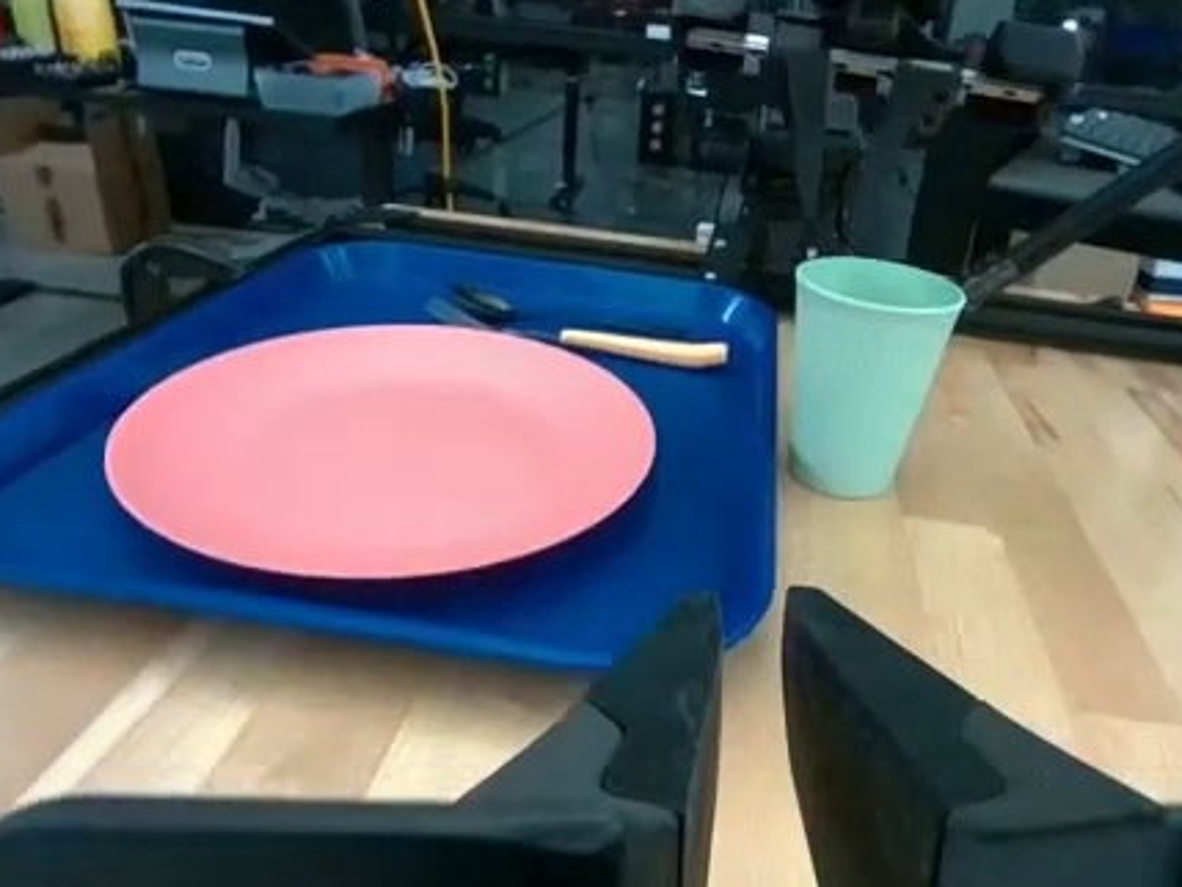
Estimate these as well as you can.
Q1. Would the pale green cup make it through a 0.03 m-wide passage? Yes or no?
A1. no

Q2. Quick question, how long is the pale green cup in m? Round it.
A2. 0.13 m

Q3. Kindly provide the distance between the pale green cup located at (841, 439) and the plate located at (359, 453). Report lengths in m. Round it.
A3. 0.25 m

